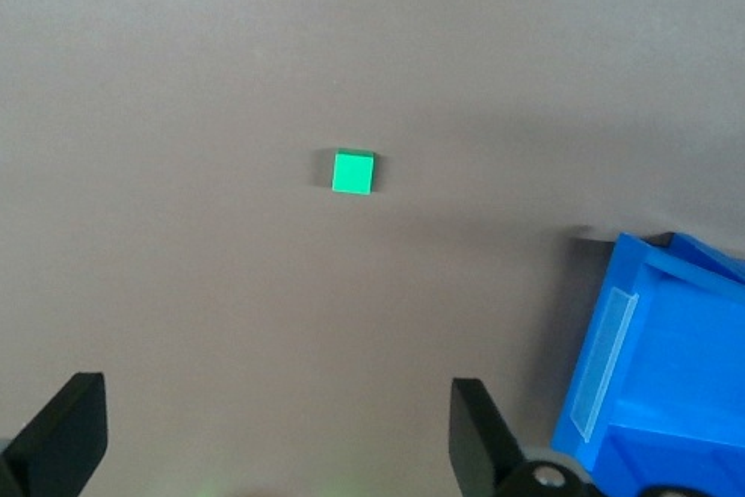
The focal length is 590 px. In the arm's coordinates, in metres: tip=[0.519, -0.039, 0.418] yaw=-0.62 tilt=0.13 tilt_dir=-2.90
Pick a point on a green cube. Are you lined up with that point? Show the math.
Green cube: at (352, 165)
Going straight down, the gripper lands at: (340, 182)
Offset right in the picture: about 0.011 m
Offset up in the picture: about 0.017 m
Picture right, in the arm's axes = (cos(yaw), sin(yaw)) = (cos(-0.62), sin(-0.62)) = (0.814, -0.581)
Picture up, in the arm's axes = (-sin(yaw), cos(yaw)) = (0.581, 0.814)
Move = offset right * picture right + offset up * picture up = 0.011 * (0.814, -0.581) + 0.017 * (0.581, 0.814) = (0.019, 0.007) m
Goal = tip + move = (0.519, -0.039) + (0.019, 0.007) = (0.538, -0.032) m
Distance to move = sqrt(0.019^2 + 0.007^2) = 0.02025 m
Lined up (within 0.02 m)? 0.02025 >= 0.02, so no
